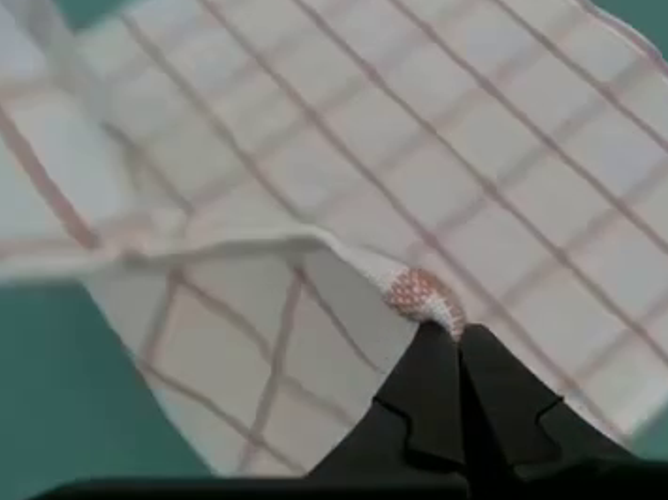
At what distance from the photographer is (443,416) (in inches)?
2.84

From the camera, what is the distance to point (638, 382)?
321mm

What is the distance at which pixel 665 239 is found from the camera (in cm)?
34.3

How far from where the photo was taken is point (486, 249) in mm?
357

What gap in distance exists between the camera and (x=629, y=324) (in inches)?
13.04

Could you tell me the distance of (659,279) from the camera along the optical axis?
337mm
